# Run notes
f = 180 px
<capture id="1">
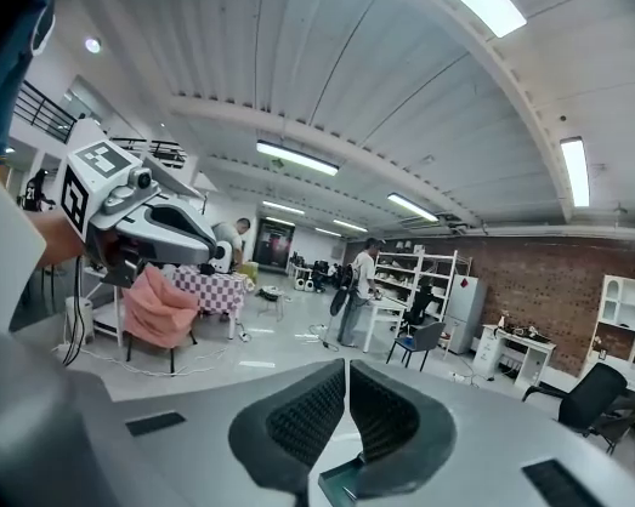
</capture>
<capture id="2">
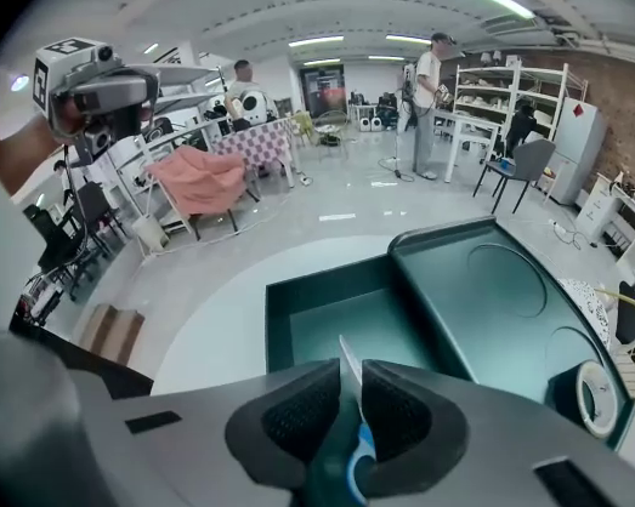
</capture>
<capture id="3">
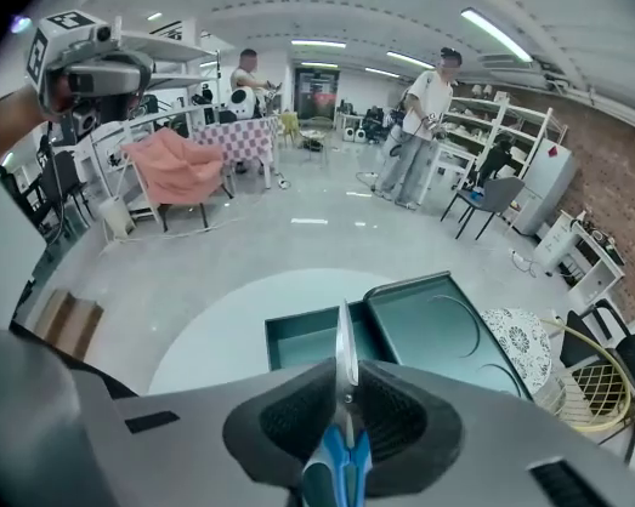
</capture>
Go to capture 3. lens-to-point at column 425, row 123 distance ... 1.5 m.
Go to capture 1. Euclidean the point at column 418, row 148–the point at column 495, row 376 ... 3.9 m.
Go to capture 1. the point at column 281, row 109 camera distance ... 2.2 m.
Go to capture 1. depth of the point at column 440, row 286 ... 3.9 m.
